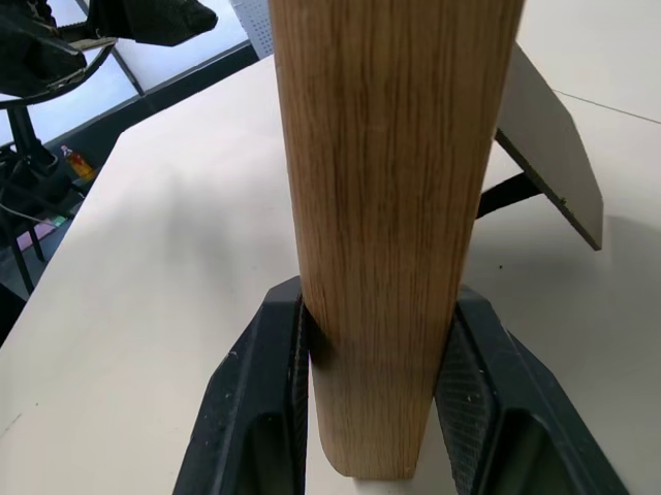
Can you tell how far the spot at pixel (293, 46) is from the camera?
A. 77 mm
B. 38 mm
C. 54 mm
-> C
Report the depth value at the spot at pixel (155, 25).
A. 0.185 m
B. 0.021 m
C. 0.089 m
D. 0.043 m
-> A
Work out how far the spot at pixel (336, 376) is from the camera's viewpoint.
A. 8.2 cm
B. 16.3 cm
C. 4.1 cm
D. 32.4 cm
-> A
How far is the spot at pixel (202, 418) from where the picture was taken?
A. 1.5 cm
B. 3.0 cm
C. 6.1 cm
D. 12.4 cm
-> C
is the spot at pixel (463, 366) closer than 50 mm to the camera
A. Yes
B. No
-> B
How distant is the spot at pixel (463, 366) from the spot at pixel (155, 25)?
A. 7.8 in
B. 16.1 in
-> A
